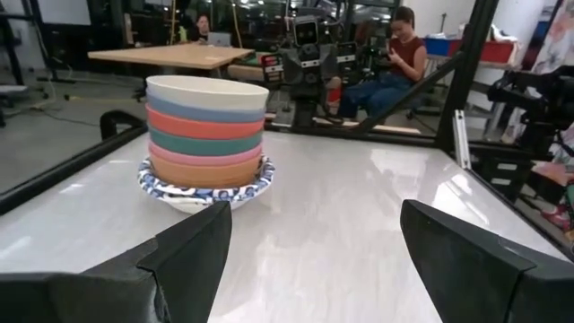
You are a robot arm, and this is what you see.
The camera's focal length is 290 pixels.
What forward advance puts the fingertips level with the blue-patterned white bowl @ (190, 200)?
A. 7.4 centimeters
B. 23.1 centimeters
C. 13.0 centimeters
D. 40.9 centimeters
B. 23.1 centimeters
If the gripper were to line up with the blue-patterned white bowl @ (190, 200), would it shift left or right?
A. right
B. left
B. left
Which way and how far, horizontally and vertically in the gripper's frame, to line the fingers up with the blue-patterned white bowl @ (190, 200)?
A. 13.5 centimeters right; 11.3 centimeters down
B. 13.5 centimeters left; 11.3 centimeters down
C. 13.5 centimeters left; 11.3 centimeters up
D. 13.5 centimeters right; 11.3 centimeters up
B. 13.5 centimeters left; 11.3 centimeters down
